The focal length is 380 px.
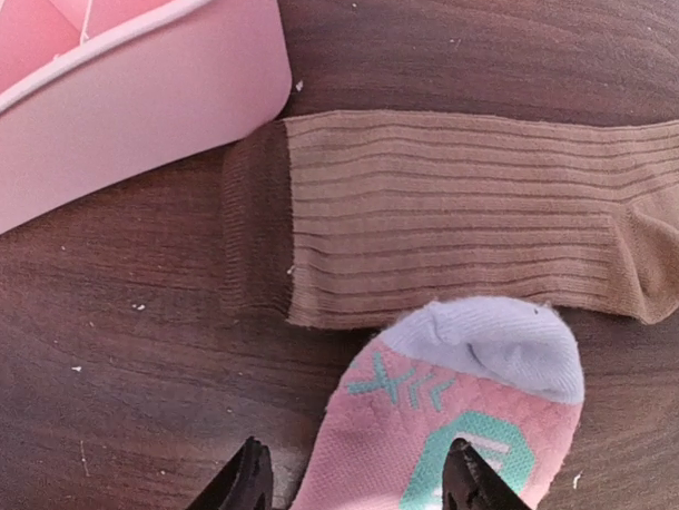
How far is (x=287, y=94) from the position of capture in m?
0.14

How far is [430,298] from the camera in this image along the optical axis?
0.13 meters

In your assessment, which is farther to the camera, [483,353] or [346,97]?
[346,97]

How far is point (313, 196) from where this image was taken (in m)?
0.13

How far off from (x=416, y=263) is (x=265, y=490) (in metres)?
0.09

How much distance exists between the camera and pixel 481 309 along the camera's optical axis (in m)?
0.10

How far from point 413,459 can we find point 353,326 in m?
0.05

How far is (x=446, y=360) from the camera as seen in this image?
0.348 ft

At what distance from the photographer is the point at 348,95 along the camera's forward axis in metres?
0.15

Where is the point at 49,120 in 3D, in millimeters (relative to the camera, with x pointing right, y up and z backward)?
(-82, 38, -80)

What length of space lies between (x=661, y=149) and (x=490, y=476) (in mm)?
171

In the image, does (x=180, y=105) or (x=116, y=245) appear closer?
(x=180, y=105)

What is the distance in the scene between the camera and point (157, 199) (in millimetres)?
146

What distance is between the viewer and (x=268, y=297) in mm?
125

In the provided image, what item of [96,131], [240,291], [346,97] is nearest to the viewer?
[96,131]

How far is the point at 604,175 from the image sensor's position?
0.13 meters

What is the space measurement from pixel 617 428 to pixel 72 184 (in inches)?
9.91

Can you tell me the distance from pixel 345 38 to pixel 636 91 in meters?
0.15

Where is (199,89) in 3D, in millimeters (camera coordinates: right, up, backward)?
(-41, 48, -97)

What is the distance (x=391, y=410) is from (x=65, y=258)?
0.16 metres

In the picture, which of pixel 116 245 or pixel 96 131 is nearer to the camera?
pixel 96 131

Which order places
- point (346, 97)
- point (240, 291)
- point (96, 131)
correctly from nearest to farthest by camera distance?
1. point (96, 131)
2. point (240, 291)
3. point (346, 97)

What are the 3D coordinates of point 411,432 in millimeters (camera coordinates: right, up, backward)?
(22, -54, -105)
